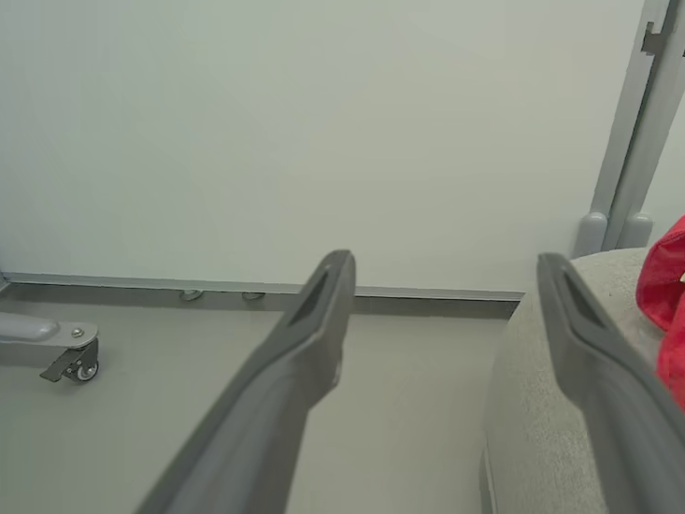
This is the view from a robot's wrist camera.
Prompt: Camera distance of pixel (677, 434) (inches)? No need to be exact. Digits only.
Response: 2

Prompt: Identify whichever of pixel (233, 95) and pixel (435, 33) lies farther from the camera.
Response: pixel (233, 95)

Prompt: Report the depth value at pixel (265, 288). I need it in inches. No need to be exact. Digits only.
Response: 32

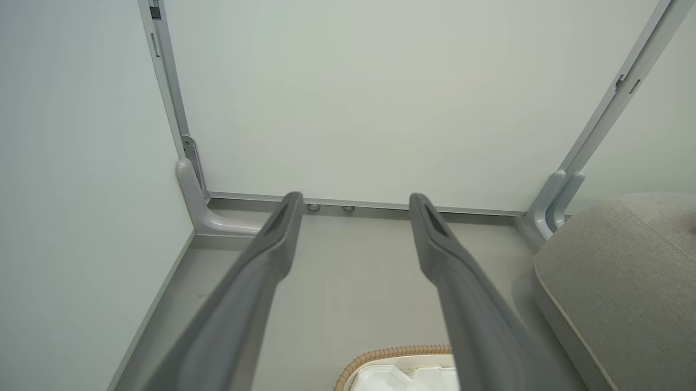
Prompt: Camera distance of pixel (317, 184) (inches)? No need to be exact. Digits only.
Response: 28

Prompt: Identify whichever of pixel (112, 24) and pixel (172, 65) lies farther from the camera.
Response: pixel (172, 65)

Prompt: Report the depth value at pixel (278, 231). I need it in inches. No need to be exact. Digits only.
Response: 3

